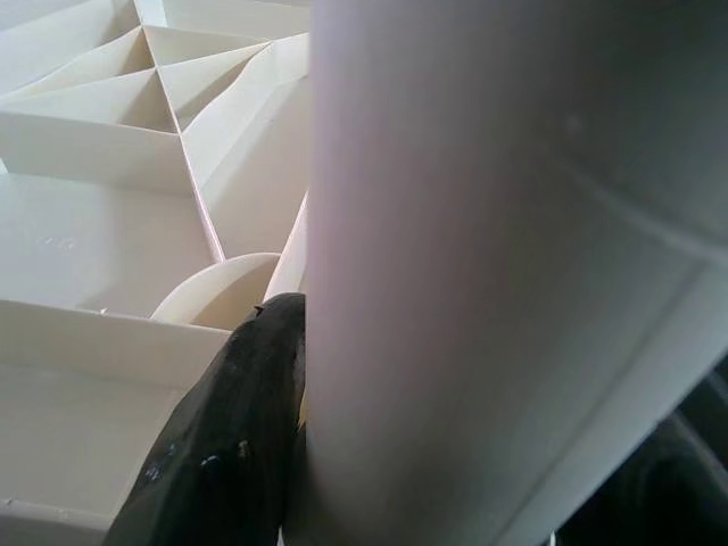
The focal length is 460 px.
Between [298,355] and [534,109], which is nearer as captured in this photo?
[534,109]

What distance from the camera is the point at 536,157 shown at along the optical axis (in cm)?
4.5

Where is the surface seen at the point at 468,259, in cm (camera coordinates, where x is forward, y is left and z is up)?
(5.1, -1.1, 0.1)

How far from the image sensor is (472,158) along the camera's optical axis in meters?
0.047

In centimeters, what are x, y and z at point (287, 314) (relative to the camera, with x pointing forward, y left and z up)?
(7.7, 1.3, -0.8)

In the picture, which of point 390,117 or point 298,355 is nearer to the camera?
point 390,117

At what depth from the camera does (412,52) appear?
4.8 cm

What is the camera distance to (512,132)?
0.045m

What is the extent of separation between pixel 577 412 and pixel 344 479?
0.031 meters

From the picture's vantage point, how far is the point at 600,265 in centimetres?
4.7

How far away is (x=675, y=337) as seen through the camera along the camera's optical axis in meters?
0.053

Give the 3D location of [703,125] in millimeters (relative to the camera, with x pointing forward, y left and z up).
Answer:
(42, -31, 13)

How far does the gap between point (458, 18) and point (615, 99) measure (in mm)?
16

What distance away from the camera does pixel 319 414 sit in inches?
2.44

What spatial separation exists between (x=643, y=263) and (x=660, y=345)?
0.043ft

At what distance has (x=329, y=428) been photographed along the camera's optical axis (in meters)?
0.060

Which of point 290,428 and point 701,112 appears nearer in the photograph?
point 701,112

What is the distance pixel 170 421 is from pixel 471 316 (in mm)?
44

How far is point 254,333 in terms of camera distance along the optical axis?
7.2 centimetres
